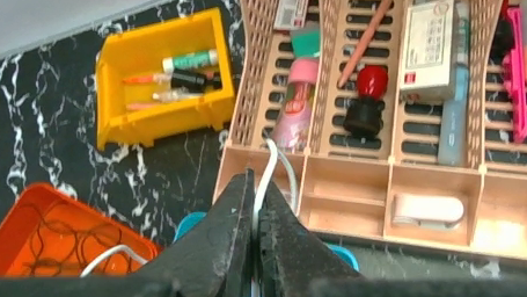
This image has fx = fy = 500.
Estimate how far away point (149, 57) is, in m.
0.627
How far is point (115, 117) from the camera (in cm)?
60.7
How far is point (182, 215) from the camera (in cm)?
57.4
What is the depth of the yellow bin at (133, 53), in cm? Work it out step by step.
True size: about 12.9 cm
Opposite edges: (146, 27), (171, 133)
Size in the image = sqrt((171 - 146)^2 + (133 - 27)^2) = 109 px
Depth = focal length * true size / size in the image = 500 * 12.9 / 109 = 59.2 cm
